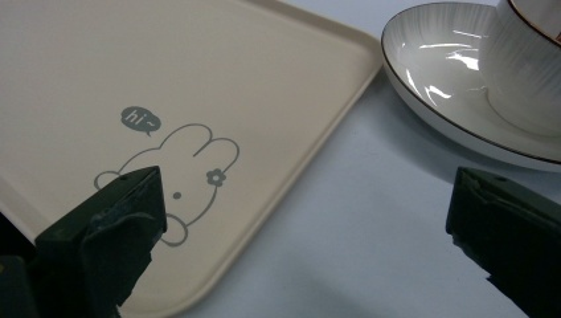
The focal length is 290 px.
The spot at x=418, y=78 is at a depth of 0.229 meters.
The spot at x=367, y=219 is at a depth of 0.161 meters.
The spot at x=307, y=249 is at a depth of 0.148 meters.
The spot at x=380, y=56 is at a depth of 0.241 meters.
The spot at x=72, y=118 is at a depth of 0.193 meters.
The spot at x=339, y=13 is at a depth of 0.302 meters.
